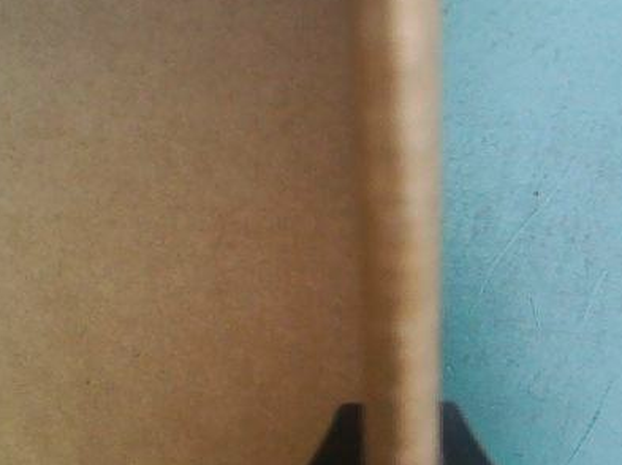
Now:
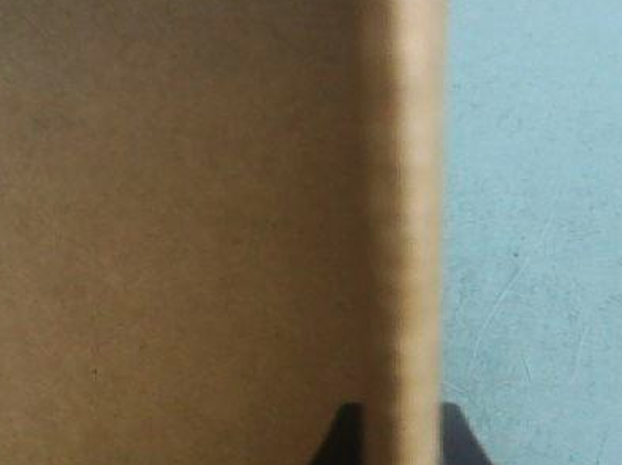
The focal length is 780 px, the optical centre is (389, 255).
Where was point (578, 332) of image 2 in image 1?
[593, 278]
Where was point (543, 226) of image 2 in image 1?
[569, 165]
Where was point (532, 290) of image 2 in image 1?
[549, 230]
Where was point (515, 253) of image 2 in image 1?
[535, 192]
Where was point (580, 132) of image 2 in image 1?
[621, 64]
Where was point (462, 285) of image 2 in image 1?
[476, 221]
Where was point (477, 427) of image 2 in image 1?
[475, 365]
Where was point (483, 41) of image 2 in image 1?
out of view
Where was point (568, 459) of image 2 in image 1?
[567, 406]
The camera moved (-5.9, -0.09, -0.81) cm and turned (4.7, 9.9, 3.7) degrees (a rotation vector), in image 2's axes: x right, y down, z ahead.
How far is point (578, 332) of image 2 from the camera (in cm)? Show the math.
Match in image 1: (593, 278)
Lens distortion: small
With the camera's turn undone = (593, 278) rotated by (-4.7, -9.9, -3.7) degrees = (458, 332)
Disparity in x = 458 − 578 = -120 px
Pixels from centre = 458 − 389 = 69 px
Depth = (focal length × move right − pixels from centre × move ahead) ÷ disparity = (780 × (-5.9) − 69 × (-0.81)) ÷ (-120) = (-4602 − (-55.89)) ÷ (-120) = -4546.11 ÷ (-120) = 37.9 cm
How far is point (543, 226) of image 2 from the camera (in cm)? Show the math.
Match in image 1: (569, 165)
Lens distortion: small
With the camera's turn undone = (569, 165) rotated by (-4.7, -9.9, -3.7) degrees = (427, 224)
Disparity in x = 427 − 543 = -116 px
Pixels from centre = 427 − 389 = 38 px
Depth = (focal length × move right − pixels from centre × move ahead) ÷ disparity = (780 × (-5.9) − 38 × (-0.81)) ÷ (-116) = (-4602 − (-30.78)) ÷ (-116) = -4571.22 ÷ (-116) = 39.4 cm
